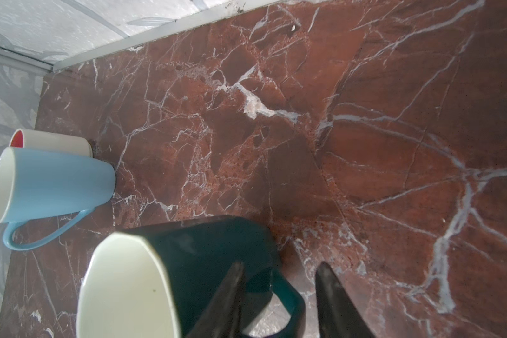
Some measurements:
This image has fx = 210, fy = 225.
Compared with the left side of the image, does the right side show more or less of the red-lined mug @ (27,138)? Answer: less
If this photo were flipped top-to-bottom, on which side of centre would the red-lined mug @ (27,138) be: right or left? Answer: left
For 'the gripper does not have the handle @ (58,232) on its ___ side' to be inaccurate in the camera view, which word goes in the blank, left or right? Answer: left
